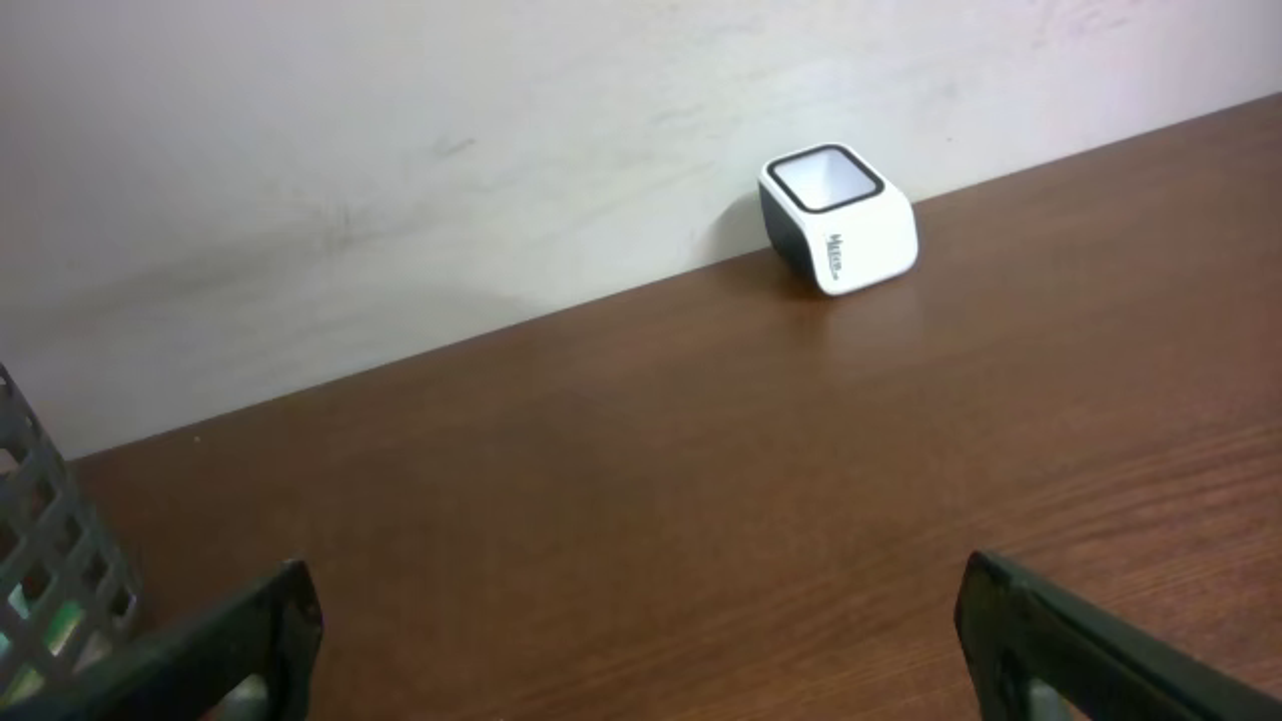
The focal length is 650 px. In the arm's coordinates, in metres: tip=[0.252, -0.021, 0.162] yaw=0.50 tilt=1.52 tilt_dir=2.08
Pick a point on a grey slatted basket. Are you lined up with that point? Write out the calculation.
Grey slatted basket: at (69, 581)
Spot straight below the gripper: below the picture
Offset right in the picture ≈ -0.272 m
Offset up in the picture ≈ 0.128 m
Picture right, in the arm's axes = (cos(yaw), sin(yaw)) = (cos(0.50), sin(0.50)) = (0.878, 0.479)
Picture up, in the arm's axes = (-sin(yaw), cos(yaw)) = (-0.479, 0.878)
Move = offset right × picture right + offset up × picture up = -0.272 × (0.878, 0.479) + 0.128 × (-0.479, 0.878) = (-0.300, -0.018) m
Target = tip + move = (0.252, -0.021) + (-0.300, -0.018) = (-0.048, -0.039) m
Length of the move = √((-0.300)² + (-0.018)²) = 0.301 m
Lined up (within 0.02 m)? 0.301 ≥ 0.02, so no
